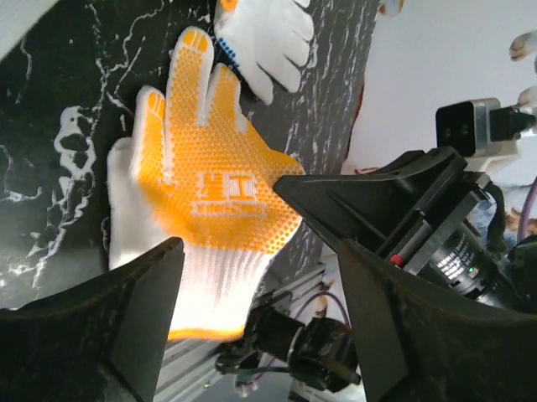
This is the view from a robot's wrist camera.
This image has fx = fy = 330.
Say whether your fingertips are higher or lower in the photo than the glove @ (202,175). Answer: Lower.
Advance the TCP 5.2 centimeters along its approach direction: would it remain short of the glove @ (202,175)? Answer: Yes.
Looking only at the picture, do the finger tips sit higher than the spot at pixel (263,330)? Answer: Yes.
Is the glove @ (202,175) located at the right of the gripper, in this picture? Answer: No.
